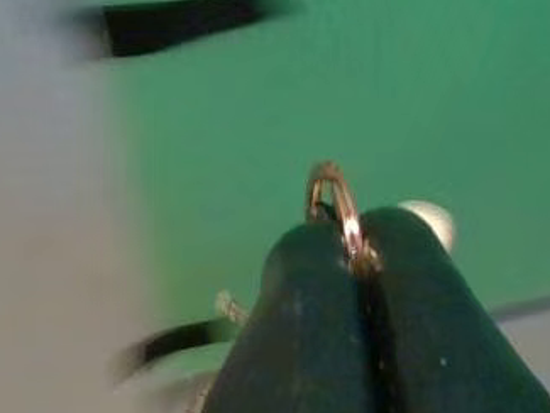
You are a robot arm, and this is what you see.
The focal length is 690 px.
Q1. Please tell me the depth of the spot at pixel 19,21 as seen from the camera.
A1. 7.5 in

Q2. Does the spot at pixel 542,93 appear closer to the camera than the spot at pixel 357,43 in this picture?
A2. no

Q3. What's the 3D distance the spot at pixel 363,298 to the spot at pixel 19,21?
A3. 6.1 in

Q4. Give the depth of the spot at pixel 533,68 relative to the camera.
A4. 9.6 in

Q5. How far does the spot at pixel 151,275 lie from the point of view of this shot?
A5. 10.6 in

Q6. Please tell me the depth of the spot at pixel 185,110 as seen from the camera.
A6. 8.7 in

